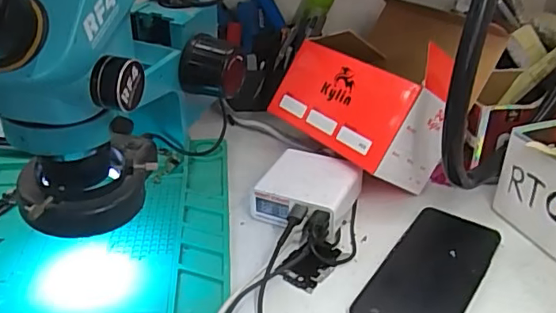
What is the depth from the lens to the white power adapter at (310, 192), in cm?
54.0
